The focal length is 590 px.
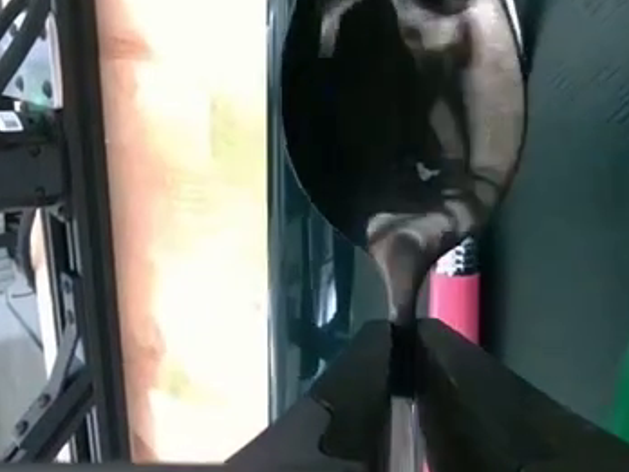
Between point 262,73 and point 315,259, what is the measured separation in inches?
2.90

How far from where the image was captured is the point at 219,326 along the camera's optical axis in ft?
0.889

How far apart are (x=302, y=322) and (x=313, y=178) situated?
0.089 m

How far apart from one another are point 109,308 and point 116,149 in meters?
0.103

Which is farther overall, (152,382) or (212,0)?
(152,382)

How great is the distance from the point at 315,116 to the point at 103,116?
0.261m

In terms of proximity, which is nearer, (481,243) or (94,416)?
(481,243)

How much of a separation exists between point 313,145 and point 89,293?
11.50 inches

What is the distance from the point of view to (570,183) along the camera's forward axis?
0.127 metres

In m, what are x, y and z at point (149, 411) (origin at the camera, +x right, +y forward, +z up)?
(-0.100, 0.361, -0.107)

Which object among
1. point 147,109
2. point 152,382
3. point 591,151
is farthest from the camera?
point 152,382

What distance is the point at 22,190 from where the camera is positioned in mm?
322

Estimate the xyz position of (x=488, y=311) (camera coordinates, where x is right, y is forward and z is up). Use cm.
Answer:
(4.5, 15.0, -2.0)

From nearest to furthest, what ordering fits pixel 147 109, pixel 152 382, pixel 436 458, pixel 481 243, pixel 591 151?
pixel 436 458 → pixel 591 151 → pixel 481 243 → pixel 147 109 → pixel 152 382

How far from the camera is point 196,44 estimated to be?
244 mm

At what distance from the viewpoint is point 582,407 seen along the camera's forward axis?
0.439 feet

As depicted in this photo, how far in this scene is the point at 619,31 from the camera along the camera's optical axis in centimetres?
11.4

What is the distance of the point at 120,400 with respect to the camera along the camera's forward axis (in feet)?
1.272

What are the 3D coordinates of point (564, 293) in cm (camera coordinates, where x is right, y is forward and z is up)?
(5.8, 13.3, -1.3)

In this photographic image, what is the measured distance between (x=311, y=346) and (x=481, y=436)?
0.411 ft

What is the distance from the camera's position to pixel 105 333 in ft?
1.225

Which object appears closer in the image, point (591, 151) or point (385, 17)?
point (385, 17)

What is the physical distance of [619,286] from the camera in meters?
0.122
